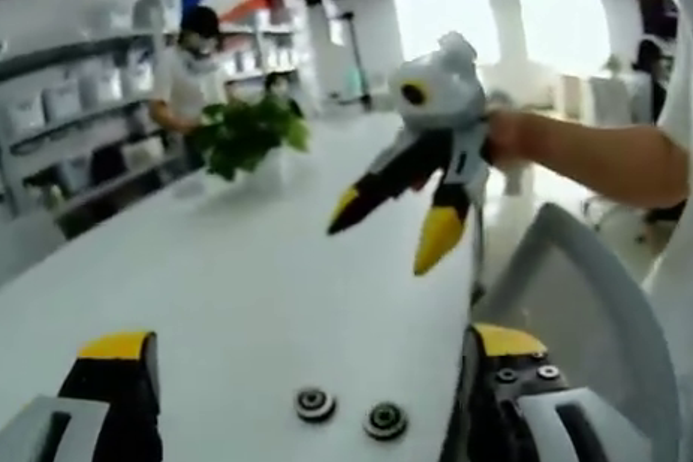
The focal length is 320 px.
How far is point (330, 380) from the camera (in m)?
0.320
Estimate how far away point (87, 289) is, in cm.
59.0
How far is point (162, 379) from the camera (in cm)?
34.6
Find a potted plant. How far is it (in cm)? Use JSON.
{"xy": [243, 135], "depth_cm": 86.9}
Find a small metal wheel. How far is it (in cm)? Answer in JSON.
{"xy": [386, 422], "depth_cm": 23.4}
